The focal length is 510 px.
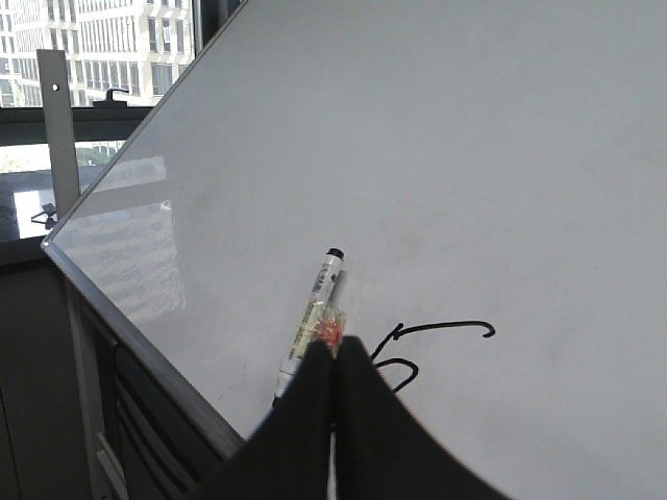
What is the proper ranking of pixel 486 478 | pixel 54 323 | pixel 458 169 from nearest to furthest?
pixel 486 478 < pixel 458 169 < pixel 54 323

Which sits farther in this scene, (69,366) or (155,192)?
(69,366)

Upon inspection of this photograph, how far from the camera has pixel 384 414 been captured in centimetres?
8.1

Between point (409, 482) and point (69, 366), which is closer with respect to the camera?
point (409, 482)

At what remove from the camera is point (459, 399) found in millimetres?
323

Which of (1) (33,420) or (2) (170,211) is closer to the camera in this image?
(2) (170,211)

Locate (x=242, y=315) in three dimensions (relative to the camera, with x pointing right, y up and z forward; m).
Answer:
(-0.089, -0.071, 0.477)

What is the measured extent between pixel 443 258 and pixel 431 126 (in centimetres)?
14.3

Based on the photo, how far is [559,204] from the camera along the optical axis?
0.353m

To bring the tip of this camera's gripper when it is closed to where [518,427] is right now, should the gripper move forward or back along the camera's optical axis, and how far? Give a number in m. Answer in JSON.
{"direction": "forward", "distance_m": 0.178}

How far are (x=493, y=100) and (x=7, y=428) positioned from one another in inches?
39.74

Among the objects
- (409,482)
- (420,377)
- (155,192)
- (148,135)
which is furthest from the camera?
(148,135)

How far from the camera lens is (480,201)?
39.3 centimetres

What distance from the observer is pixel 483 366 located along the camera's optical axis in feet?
1.066

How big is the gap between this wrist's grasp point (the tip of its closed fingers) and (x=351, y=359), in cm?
1.9

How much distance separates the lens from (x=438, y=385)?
336mm

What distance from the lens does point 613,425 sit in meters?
0.270

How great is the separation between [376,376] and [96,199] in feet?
2.666

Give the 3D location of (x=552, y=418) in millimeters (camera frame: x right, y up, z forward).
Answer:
(120, -100, 288)

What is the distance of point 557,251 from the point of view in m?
0.337

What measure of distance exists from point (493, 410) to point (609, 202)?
154 millimetres

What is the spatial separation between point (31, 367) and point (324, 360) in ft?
3.351

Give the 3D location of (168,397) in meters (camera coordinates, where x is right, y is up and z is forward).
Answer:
(-0.153, -0.143, 0.464)

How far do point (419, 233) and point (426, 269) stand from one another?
0.116 ft

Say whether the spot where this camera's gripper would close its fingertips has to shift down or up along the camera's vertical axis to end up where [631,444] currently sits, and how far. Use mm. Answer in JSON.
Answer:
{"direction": "down", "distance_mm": 73}

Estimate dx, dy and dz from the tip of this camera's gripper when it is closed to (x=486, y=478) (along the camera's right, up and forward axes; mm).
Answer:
(84, -104, 175)

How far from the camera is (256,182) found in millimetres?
581
